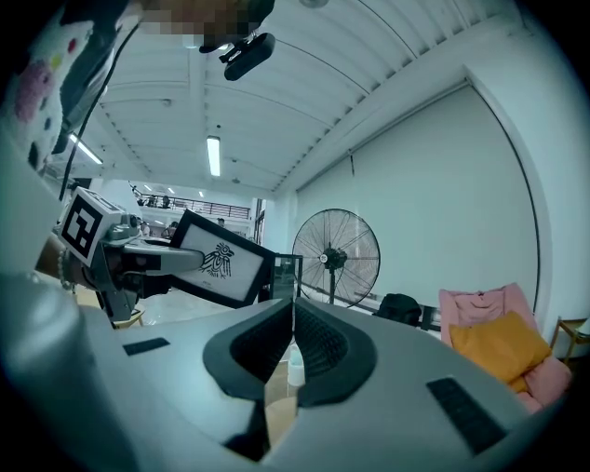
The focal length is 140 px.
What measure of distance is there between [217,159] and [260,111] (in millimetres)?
1072

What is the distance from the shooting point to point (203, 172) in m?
2.934

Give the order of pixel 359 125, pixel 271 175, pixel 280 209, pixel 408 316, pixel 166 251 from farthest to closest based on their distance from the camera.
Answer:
pixel 280 209 > pixel 271 175 > pixel 359 125 > pixel 408 316 > pixel 166 251

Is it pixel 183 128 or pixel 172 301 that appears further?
pixel 172 301

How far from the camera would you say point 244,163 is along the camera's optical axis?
272.9 centimetres

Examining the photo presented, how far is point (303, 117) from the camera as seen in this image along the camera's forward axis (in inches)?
64.17

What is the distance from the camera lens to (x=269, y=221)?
4202 millimetres

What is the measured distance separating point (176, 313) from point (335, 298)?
95.74 inches

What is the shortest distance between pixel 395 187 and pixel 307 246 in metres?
1.132

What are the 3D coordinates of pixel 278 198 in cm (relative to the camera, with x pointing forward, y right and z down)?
(387.1, -45.8, -104.6)

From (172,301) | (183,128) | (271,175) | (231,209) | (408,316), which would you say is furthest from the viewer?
(231,209)

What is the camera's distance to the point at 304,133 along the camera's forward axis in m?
1.928

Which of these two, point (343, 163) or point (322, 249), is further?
point (343, 163)

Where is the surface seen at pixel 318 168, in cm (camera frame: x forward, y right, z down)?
(238.6, 43.0, -123.0)

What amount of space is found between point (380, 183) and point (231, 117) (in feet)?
7.245

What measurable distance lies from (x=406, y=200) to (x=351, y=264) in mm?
881

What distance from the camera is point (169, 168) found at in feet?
8.523

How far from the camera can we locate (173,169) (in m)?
2.653

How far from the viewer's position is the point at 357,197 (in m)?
1.740

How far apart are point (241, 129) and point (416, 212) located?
2570mm

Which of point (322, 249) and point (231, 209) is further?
point (231, 209)

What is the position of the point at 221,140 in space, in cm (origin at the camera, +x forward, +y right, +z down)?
(199.4, -128.4, -165.3)

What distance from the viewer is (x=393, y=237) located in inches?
50.48
